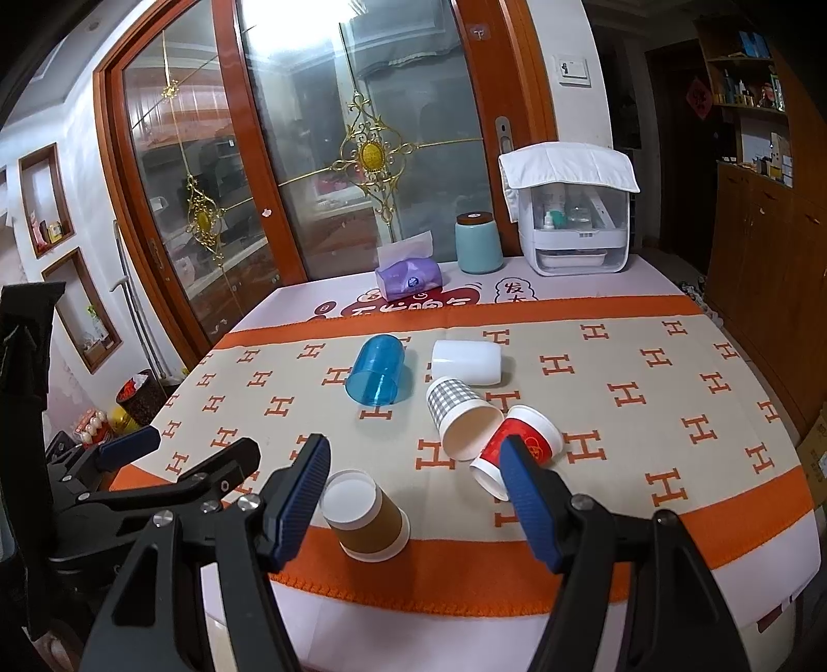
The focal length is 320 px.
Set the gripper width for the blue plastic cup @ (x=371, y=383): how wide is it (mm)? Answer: Somewhere near 64 mm.
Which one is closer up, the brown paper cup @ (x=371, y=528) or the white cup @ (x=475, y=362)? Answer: Pretty sure it's the brown paper cup.
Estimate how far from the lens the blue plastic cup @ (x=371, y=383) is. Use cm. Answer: 41.8 cm.
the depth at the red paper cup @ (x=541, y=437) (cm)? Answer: Looks like 27.3 cm.
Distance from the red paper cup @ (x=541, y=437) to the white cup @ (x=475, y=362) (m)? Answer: I get 0.149 m.
